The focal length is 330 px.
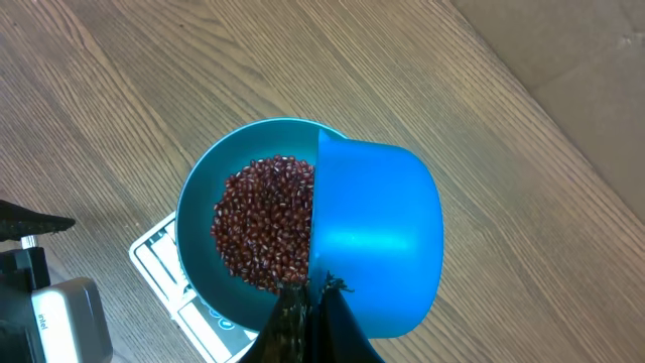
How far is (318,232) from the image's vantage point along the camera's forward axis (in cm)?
9.4

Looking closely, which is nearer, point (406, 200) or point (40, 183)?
point (406, 200)

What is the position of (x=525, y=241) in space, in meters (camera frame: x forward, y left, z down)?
(0.380, -0.241, 0.072)

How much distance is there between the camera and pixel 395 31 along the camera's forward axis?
15.85 inches

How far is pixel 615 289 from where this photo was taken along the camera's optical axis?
38.4 cm

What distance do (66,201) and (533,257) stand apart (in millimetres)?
517

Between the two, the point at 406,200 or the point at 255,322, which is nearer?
the point at 406,200

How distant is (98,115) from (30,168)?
8.4 centimetres

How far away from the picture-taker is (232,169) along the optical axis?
300 mm

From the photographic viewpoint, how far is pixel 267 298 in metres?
0.291

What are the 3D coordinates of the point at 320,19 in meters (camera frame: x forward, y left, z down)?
(0.394, -0.002, -0.194)

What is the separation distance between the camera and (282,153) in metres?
0.312

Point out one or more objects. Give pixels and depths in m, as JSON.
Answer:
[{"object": "small blue scoop", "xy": [378, 237], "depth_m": 0.096}]

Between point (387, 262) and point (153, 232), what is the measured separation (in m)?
0.293

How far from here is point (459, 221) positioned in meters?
0.375

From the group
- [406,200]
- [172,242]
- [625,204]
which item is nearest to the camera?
[406,200]

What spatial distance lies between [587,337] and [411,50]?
0.392 metres

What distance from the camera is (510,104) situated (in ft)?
1.329
